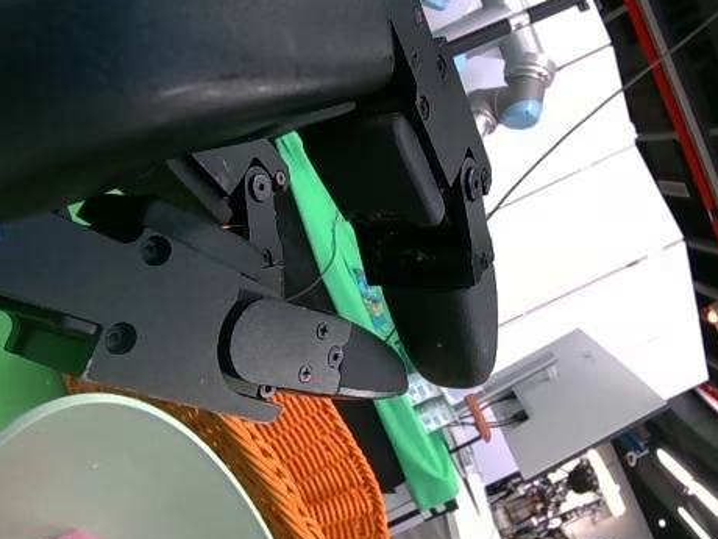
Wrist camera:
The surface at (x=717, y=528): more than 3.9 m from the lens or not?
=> Yes.
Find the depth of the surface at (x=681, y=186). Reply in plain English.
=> 4.66 m from the camera.
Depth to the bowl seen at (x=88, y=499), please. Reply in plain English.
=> Looks like 0.24 m.
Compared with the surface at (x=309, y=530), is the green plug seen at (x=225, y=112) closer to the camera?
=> I don't see the green plug anywhere in the frame.
